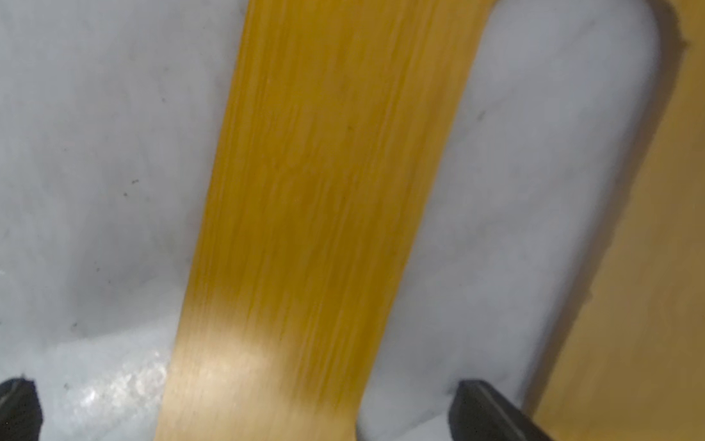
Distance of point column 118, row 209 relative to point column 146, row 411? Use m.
0.050 m

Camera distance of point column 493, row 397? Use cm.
9.9 cm

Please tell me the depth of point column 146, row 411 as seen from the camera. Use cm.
10.7 cm

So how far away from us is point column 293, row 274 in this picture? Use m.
0.101 m

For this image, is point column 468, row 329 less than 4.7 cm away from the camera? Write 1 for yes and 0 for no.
0

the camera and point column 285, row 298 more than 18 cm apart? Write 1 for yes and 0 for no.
0

